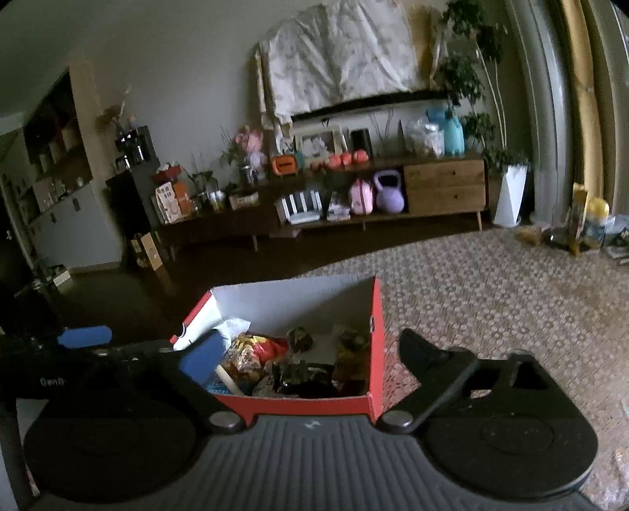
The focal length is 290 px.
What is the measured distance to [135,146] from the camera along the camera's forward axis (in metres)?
2.152

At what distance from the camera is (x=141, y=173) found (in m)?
2.120

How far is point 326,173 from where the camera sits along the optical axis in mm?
1760

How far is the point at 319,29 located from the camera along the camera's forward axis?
144.1 cm

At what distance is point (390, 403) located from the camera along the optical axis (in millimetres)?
332

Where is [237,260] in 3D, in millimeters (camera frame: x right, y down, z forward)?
(-531, -22, 2090)

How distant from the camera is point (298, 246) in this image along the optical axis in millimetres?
2040

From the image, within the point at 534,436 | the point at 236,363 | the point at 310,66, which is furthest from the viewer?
the point at 310,66

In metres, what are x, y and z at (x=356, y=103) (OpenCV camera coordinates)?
(0.293, -1.033, 1.698)

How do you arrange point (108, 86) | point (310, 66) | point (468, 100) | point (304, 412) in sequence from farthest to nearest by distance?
point (108, 86)
point (310, 66)
point (468, 100)
point (304, 412)

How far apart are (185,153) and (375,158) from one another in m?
1.565

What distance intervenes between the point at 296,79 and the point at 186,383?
6.716 feet

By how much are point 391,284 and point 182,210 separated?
2.171 meters

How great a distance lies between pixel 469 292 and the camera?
0.474 metres

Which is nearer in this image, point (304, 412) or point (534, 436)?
point (534, 436)

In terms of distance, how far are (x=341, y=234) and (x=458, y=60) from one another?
1.395m

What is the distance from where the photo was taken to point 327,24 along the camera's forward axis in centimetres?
139.8

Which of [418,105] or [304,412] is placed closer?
[304,412]

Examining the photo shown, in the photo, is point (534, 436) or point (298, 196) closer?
point (534, 436)

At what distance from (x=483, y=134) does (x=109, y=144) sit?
3.134 metres

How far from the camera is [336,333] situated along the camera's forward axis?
432mm

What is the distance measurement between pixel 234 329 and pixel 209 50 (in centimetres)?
225.3

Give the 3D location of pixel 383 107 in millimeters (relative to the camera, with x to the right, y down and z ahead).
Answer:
(470, -1019, 1696)
